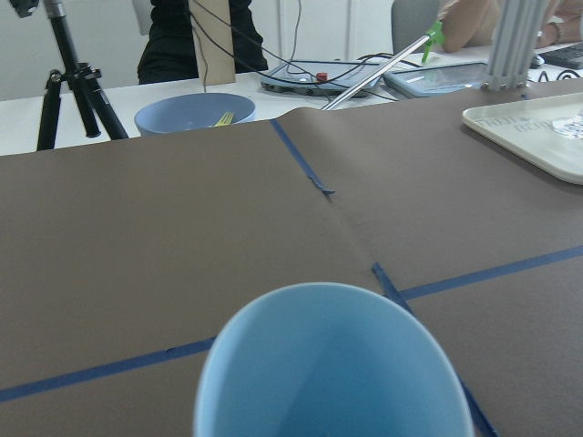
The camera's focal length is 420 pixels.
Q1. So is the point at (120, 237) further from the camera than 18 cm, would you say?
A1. Yes

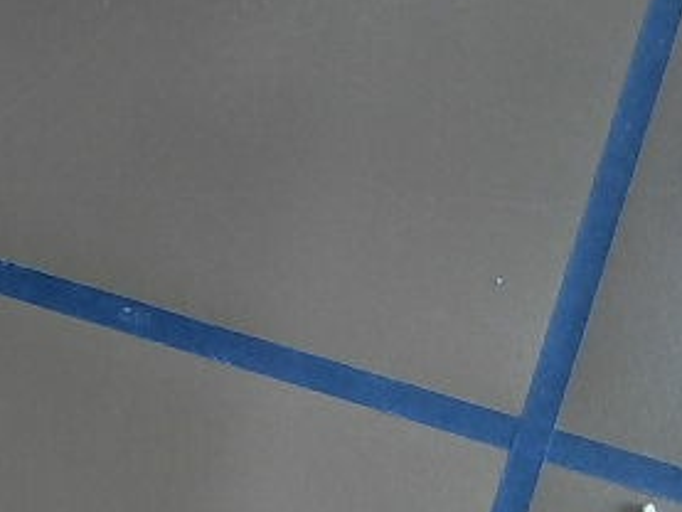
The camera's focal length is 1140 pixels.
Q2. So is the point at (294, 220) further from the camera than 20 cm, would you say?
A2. Yes

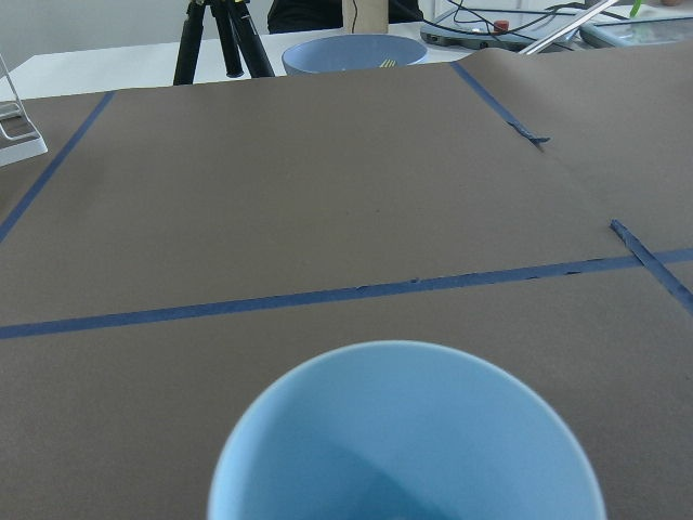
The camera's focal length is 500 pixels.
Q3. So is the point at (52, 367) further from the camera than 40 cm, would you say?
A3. No

